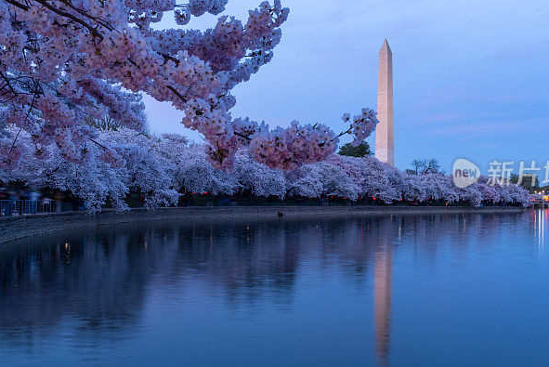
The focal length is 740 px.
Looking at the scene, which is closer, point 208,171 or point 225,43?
point 225,43

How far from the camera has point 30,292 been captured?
61.3 ft

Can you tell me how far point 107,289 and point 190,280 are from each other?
2.88 m

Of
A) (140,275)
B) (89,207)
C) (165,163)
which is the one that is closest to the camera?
(140,275)

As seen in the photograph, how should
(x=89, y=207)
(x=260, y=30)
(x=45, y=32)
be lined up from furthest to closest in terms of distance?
(x=89, y=207), (x=260, y=30), (x=45, y=32)

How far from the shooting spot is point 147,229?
4728 centimetres

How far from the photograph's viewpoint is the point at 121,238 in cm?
3856

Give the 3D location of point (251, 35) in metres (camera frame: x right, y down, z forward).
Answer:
(-0.33, -2.10, 10.54)

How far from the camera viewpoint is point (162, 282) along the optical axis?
68.5ft

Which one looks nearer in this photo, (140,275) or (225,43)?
(225,43)

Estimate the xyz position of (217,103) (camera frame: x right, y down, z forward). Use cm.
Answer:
(-58, -82, 761)

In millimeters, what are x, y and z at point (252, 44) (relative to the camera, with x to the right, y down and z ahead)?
(-324, -2020, 10768)

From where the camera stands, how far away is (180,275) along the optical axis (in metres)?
22.7

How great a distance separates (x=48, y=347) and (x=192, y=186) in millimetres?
63547

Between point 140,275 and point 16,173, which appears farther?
point 16,173

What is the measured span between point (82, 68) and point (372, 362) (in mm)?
6333

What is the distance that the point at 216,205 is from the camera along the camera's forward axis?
7928 cm

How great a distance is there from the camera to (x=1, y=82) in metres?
14.4

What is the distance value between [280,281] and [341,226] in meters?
36.5

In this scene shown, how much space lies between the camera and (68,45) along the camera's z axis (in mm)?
8973

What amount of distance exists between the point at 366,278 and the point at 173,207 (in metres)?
46.2

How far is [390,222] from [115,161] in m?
49.9

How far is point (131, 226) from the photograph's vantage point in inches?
2035
